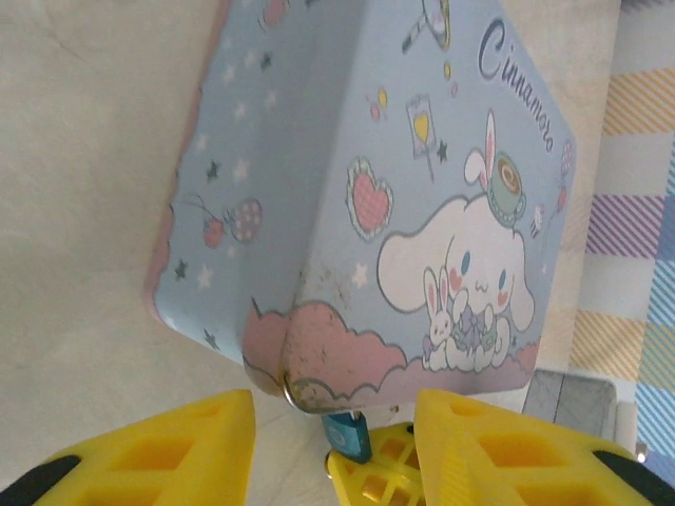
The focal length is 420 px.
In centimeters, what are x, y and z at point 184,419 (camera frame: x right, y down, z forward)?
(-2.7, 3.0, 7.5)

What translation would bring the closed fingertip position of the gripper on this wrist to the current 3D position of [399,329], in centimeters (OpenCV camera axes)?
(1.7, -1.5, 1.8)

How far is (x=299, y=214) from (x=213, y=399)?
0.042 m

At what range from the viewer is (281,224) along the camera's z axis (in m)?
0.091

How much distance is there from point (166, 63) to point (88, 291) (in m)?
0.075

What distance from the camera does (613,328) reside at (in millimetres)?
600

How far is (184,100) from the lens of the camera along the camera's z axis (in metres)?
0.137

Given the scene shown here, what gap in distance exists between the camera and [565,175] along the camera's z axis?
7.95 inches

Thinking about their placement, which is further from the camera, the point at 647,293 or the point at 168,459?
the point at 647,293

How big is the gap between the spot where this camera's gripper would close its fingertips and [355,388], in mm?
10

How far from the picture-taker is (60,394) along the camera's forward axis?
12.1 centimetres

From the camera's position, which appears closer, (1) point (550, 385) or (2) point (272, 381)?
(2) point (272, 381)

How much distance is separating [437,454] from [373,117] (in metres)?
0.071

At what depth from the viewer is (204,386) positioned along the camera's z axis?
0.156 m

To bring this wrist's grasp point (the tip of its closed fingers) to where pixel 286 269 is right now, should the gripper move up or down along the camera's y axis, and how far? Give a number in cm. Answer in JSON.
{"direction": "up", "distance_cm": 3.2}

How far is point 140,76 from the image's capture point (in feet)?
0.413

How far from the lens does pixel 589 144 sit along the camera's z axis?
0.517 metres

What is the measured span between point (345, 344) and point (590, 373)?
0.669 m

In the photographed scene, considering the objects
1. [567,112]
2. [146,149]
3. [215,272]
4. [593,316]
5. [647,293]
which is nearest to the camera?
[215,272]

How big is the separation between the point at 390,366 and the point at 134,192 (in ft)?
0.308

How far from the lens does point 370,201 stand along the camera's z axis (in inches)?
3.78

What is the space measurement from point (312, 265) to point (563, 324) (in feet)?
1.789

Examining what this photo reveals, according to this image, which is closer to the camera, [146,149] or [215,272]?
[215,272]

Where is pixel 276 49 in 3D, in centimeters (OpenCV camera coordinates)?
(-1.4, -5.4, 10.8)

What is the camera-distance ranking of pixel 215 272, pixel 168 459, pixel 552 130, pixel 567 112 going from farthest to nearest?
pixel 567 112
pixel 552 130
pixel 215 272
pixel 168 459

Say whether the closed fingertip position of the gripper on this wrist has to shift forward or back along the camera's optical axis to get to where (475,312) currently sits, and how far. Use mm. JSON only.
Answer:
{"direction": "forward", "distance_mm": 53}

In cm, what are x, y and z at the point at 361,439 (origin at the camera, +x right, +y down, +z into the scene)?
(1.3, 8.0, 17.8)
